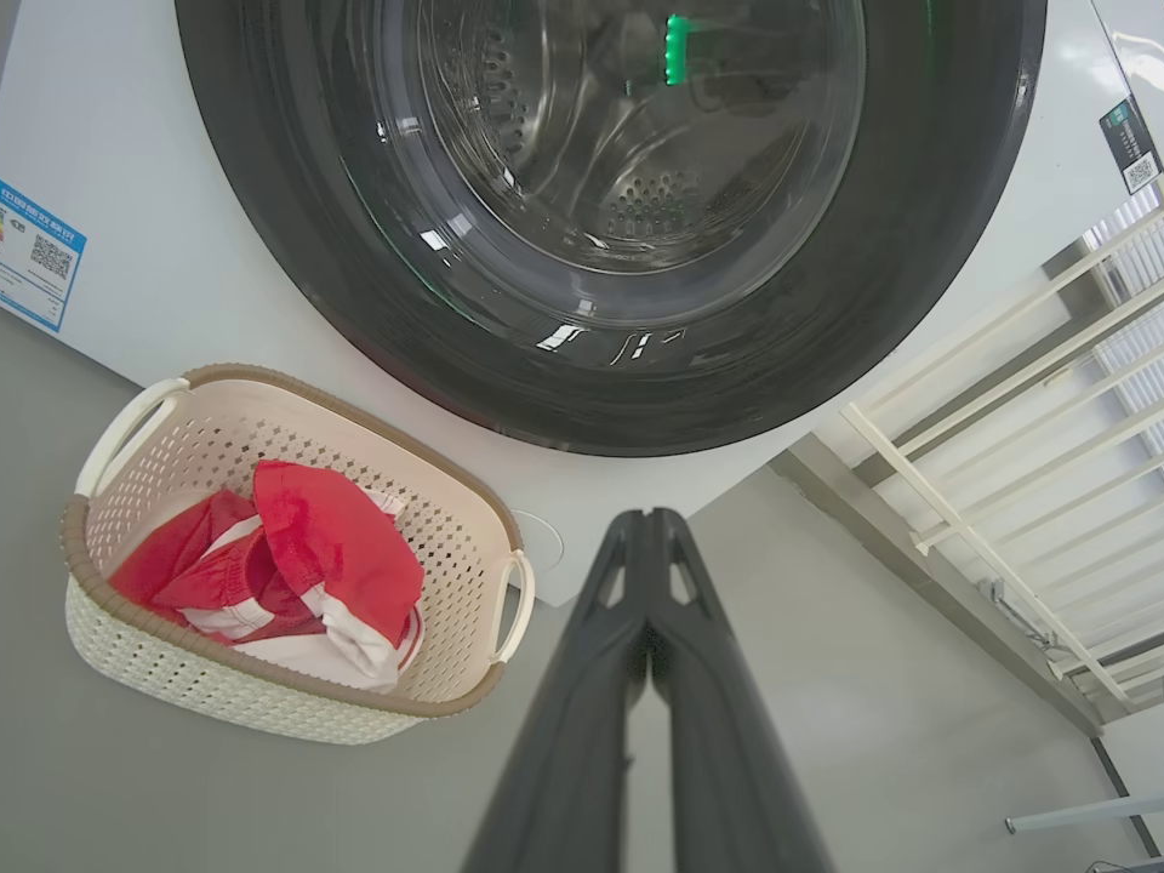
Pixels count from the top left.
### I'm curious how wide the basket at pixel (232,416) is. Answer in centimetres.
28.2 cm.

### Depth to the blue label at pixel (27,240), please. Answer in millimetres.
409 mm.

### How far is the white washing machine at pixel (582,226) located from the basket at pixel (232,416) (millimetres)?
304 mm.

